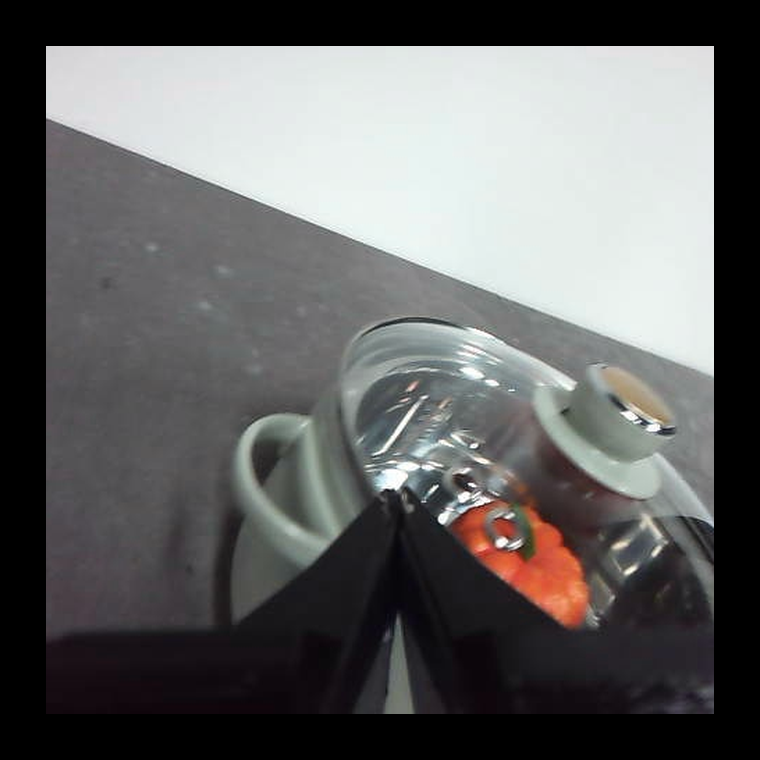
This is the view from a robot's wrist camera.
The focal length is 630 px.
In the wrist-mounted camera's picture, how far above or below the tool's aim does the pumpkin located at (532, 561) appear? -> 4.7 in down.
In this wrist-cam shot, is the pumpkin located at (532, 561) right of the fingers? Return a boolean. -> True
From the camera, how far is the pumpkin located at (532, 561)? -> 12.2 in.
